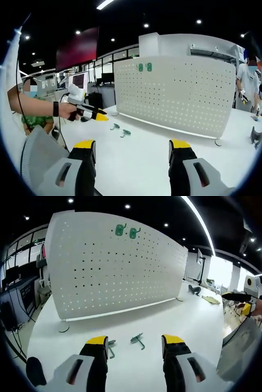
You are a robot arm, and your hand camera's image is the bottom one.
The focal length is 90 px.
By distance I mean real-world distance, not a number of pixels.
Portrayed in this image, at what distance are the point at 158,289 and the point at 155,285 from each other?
1.45 inches

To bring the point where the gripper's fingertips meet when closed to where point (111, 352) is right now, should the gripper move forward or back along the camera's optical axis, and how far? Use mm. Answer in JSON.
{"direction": "forward", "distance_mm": 54}

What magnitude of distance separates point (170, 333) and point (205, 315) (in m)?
0.34

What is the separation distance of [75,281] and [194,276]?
5.88m

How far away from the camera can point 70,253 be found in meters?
0.17

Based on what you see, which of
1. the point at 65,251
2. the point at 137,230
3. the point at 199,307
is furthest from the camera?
the point at 199,307

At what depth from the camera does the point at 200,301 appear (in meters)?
0.60

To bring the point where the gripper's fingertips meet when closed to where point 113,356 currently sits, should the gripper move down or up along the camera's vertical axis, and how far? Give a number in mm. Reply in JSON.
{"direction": "down", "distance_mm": 96}

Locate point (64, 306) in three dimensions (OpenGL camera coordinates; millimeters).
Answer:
(-228, -33, -218)

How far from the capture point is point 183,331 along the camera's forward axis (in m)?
0.27

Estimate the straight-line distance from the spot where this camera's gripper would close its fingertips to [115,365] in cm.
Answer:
11.6

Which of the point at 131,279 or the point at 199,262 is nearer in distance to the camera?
the point at 131,279

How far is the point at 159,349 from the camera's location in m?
0.20

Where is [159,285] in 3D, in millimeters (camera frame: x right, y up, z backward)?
(131, 55, -421)

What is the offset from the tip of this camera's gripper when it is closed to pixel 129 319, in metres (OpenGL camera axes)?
(-0.011, -0.039, -0.193)

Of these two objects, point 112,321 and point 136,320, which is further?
point 136,320

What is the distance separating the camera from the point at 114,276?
28.3cm

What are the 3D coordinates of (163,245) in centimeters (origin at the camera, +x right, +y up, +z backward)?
(14.4, 23.6, -33.8)

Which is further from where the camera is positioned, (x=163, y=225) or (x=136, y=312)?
(x=163, y=225)

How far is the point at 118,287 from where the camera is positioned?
30.6 centimetres

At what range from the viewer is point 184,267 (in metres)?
0.51

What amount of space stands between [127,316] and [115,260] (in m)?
0.21

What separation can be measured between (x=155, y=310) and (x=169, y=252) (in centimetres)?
30.5

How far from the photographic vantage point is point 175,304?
1.615ft

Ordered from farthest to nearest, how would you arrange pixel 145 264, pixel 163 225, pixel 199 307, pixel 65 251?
pixel 163 225
pixel 199 307
pixel 145 264
pixel 65 251

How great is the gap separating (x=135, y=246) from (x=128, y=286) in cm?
15.5

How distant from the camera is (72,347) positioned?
6.26 inches
